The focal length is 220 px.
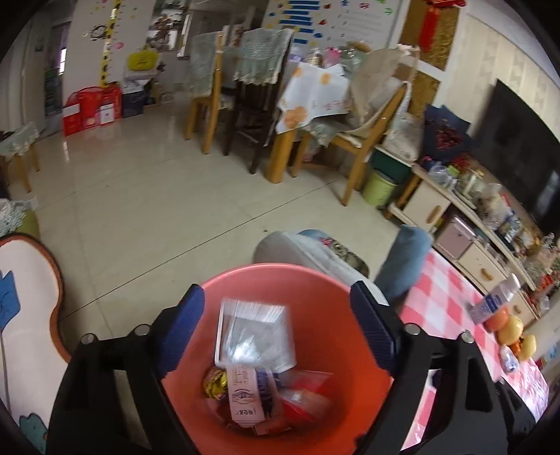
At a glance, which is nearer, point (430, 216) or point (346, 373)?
point (346, 373)

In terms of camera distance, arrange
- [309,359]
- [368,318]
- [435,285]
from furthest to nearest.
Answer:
[435,285] → [309,359] → [368,318]

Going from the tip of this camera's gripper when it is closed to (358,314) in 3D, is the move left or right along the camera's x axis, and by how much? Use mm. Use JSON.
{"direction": "right", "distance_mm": 40}

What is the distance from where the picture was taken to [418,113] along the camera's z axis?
117.8 cm

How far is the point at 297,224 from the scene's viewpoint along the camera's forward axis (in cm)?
113.9

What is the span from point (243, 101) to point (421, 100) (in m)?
1.310

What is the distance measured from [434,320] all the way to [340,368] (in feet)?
0.683

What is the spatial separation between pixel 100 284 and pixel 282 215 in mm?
952

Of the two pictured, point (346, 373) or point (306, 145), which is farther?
point (306, 145)

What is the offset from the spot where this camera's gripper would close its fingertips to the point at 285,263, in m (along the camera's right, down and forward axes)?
(0.013, 0.018, 0.195)

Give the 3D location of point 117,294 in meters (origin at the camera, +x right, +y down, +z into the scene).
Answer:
(-0.586, 0.242, 0.600)

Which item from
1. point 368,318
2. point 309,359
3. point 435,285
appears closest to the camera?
point 368,318

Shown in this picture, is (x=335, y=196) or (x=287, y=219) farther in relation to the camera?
(x=335, y=196)

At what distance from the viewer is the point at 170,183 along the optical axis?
1.134 metres

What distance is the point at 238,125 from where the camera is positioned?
4.798 ft

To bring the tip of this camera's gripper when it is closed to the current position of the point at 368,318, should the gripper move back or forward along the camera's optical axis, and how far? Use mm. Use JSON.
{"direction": "back", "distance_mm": 47}

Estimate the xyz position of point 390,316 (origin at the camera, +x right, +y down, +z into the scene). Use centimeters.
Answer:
(4.7, 3.7, 7.5)

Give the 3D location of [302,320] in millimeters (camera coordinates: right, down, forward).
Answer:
(32, 115, 251)

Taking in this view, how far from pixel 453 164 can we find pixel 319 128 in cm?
99.9

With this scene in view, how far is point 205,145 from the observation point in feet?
4.711

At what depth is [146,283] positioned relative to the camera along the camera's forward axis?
67.6cm

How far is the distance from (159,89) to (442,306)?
136.72 inches

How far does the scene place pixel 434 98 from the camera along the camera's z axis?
3.403 feet

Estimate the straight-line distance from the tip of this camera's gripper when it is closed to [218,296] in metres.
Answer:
0.096

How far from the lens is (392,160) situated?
1286mm

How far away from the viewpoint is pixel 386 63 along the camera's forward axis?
0.731 metres

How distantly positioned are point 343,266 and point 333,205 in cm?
112.9
